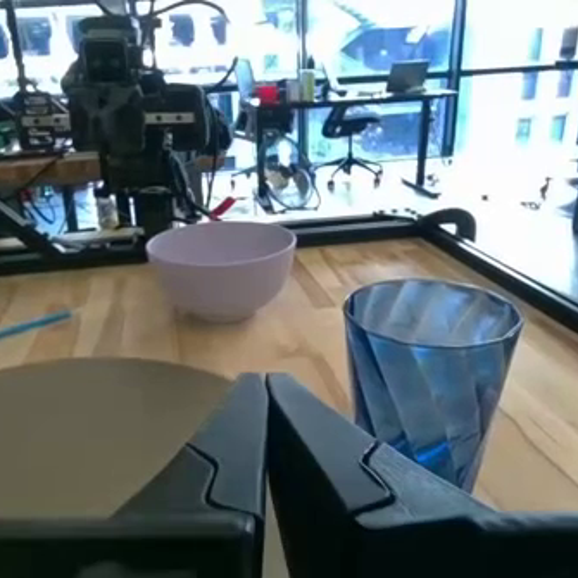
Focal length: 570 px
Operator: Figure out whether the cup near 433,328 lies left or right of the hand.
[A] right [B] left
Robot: [A] right
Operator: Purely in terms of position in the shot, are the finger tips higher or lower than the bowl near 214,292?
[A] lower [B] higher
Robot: [A] lower
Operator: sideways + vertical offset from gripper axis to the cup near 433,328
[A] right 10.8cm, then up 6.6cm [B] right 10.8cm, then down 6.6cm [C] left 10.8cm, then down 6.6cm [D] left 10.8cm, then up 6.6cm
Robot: [B] right 10.8cm, then down 6.6cm
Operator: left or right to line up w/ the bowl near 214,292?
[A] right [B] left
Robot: [B] left
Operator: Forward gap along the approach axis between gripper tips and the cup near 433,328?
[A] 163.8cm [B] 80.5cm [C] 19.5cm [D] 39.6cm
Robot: [C] 19.5cm
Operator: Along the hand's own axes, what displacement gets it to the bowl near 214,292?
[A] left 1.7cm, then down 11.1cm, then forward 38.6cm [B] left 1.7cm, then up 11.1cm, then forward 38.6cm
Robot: [A] left 1.7cm, then down 11.1cm, then forward 38.6cm
